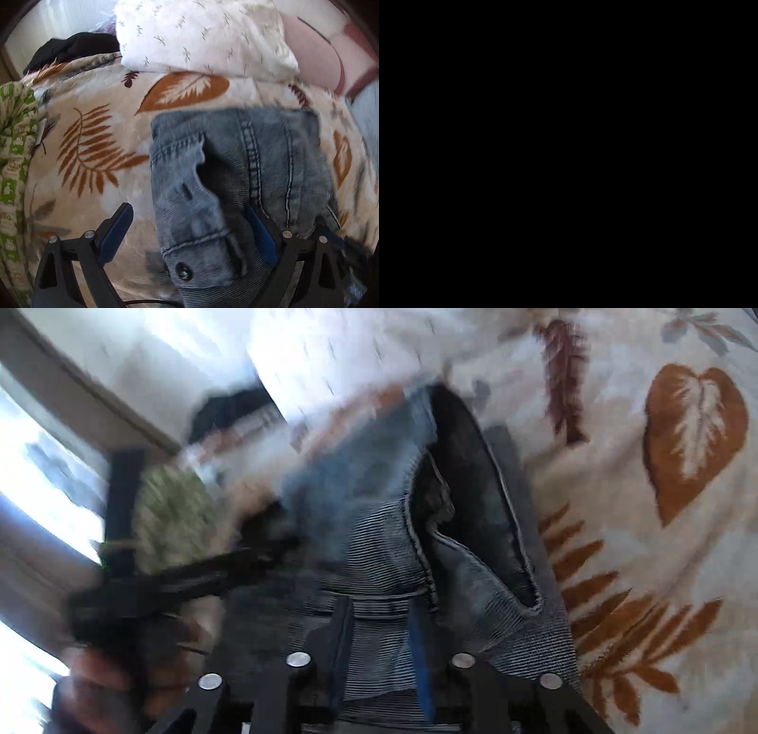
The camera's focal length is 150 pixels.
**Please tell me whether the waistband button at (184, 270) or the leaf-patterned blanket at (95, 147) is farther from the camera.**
Of the pair the waistband button at (184, 270) and the leaf-patterned blanket at (95, 147), the one farther out is the leaf-patterned blanket.

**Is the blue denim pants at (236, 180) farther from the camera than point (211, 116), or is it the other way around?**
Of the blue denim pants at (236, 180) and point (211, 116), the more distant from the viewpoint is point (211, 116).

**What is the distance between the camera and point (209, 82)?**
Point (209, 82) sits 22.9 centimeters from the camera.

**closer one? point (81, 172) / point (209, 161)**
Between point (81, 172) and point (209, 161), the lens is nearest to point (209, 161).

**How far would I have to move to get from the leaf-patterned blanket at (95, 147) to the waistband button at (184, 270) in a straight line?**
The distance separating the leaf-patterned blanket at (95, 147) and the waistband button at (184, 270) is roughly 17.8 centimeters.

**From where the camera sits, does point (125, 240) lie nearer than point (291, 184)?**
No

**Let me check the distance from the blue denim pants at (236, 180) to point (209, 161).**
The actual distance between the blue denim pants at (236, 180) and point (209, 161) is close to 2.6 centimeters.

